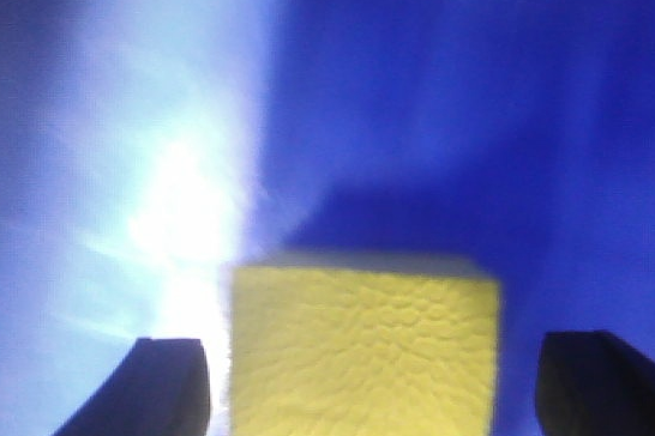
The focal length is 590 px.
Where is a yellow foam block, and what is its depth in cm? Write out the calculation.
Position in the image: (364, 370)
Edges: (231, 389), (491, 400)
Size in pixels = √((491 − 231)² + (400 − 389)²) = 260 px
True size ≈ 5.9 cm
Depth = focal length × true size ÷ size in pixels = 590 × 5.9 ÷ 260 = 13.4 cm
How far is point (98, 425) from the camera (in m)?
0.085
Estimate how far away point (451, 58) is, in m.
0.185
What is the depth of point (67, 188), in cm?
18.6
